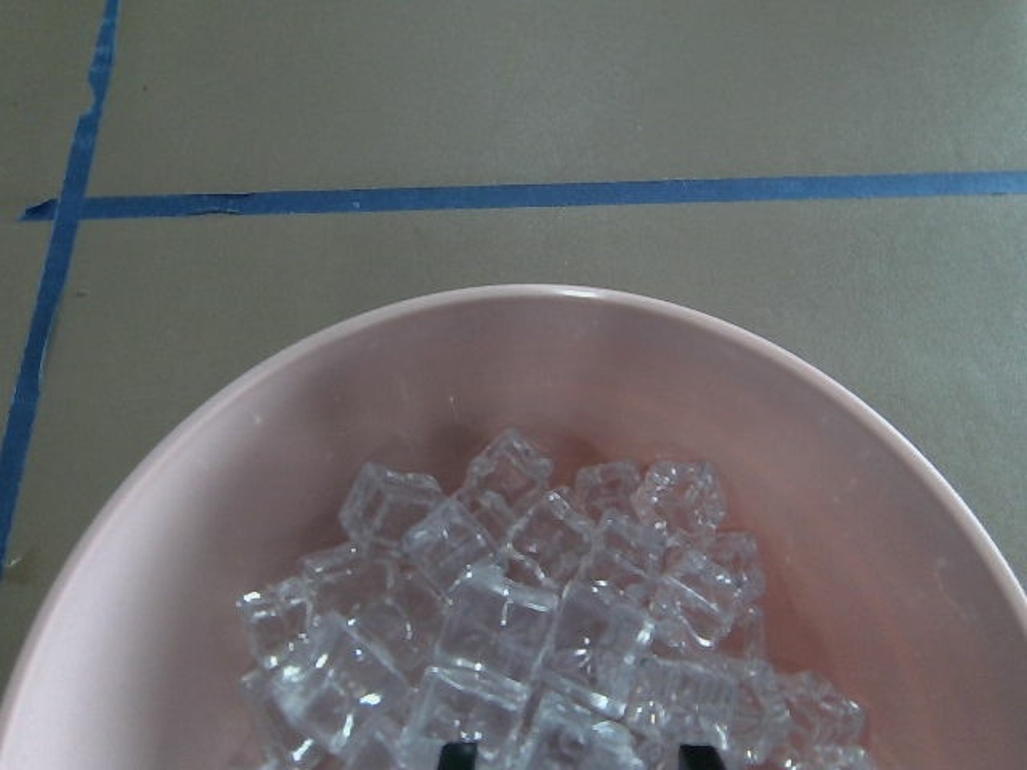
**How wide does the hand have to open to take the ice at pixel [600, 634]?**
2.2cm wide.

